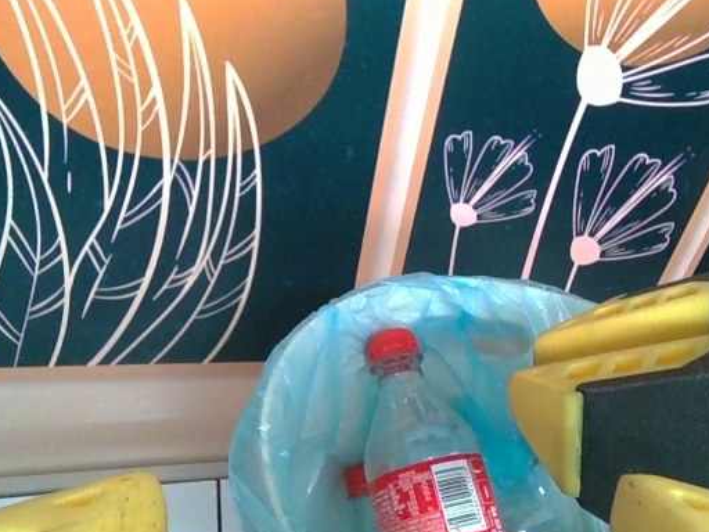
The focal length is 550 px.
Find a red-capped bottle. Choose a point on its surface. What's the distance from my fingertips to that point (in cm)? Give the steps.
Where the fingertips would meet: at (389, 500), depth ~ 9.4 cm
Red-capped bottle: at (425, 507), depth ~ 25.7 cm
Ahead = object depth - fingertip depth = 25.7 - 9.4 = 16.3 cm
Right of the fingertips ~ 2.0 cm
Down from the fingertips ~ 6.3 cm
Straight-line distance = sqrt(ahead**2 + right**2 + down**2) = sqrt(16.3**2 + 2.0**2 + 6.3**2) = 17.6 cm
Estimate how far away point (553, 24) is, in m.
0.424
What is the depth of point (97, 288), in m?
0.446
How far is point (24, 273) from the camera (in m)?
0.423
